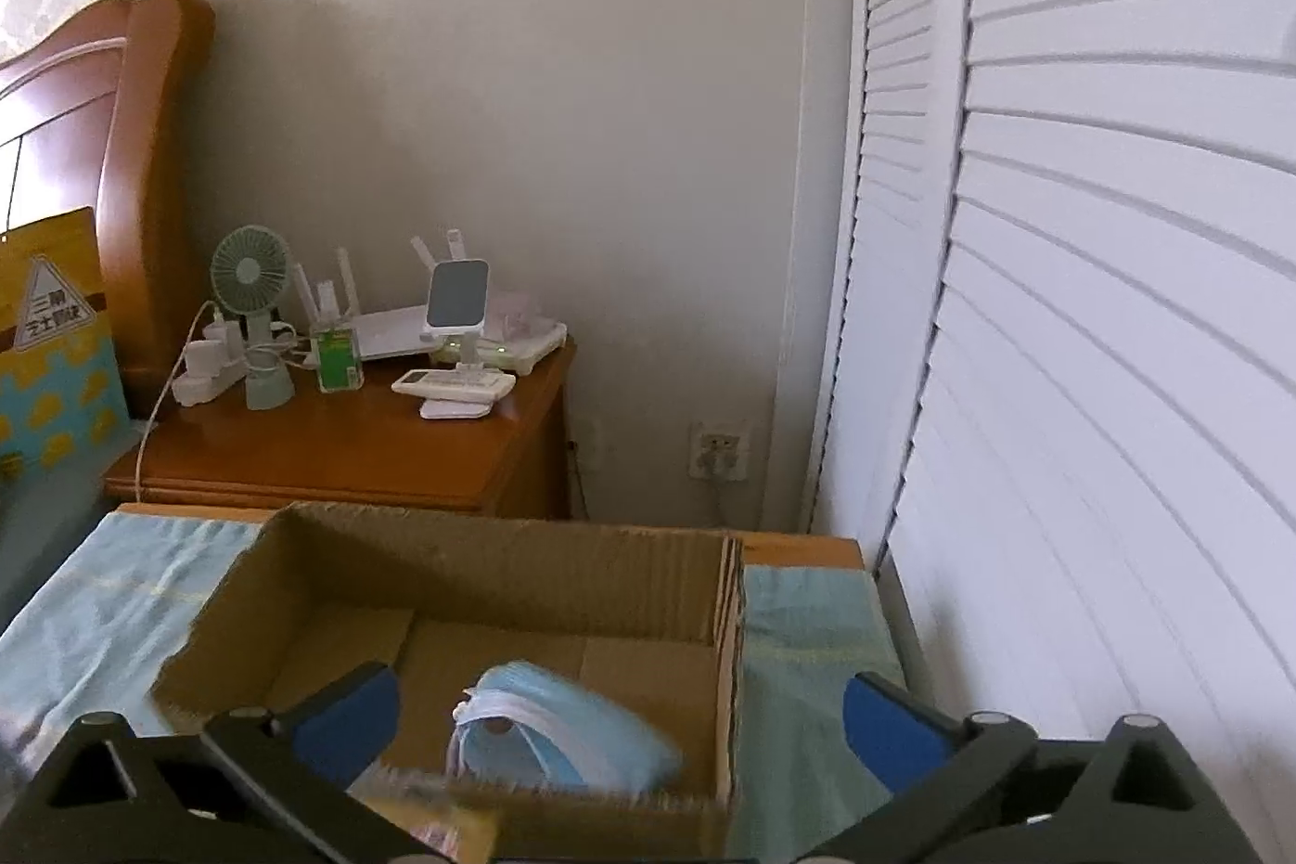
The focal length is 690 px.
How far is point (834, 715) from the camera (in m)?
0.301
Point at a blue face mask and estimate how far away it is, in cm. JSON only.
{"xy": [556, 736], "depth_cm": 24.7}
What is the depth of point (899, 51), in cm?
48.3
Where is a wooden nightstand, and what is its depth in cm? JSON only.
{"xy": [352, 453], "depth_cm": 64.0}
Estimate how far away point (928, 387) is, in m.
0.371
